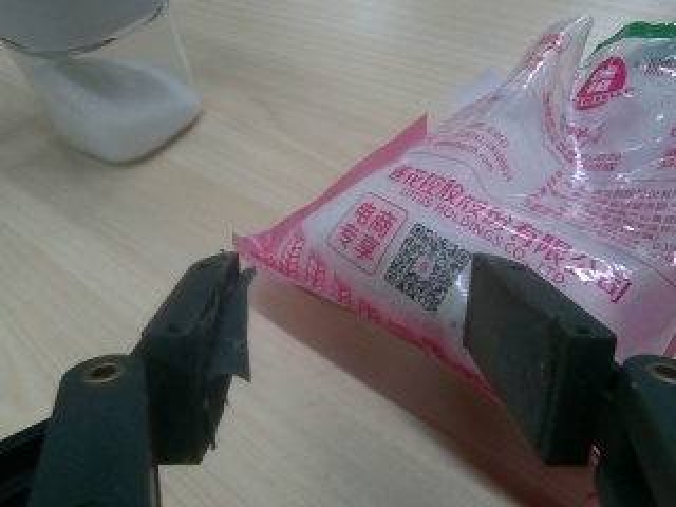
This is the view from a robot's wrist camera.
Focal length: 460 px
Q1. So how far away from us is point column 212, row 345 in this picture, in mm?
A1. Around 78 mm.

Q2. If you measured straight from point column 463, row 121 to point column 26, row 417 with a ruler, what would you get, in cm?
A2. Around 19.7 cm.

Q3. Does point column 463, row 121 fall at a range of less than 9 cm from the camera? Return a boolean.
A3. False

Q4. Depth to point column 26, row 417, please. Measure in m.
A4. Around 0.162 m.

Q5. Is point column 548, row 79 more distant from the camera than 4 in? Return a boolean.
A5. True

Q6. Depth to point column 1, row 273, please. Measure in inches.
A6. Around 8.1 in.

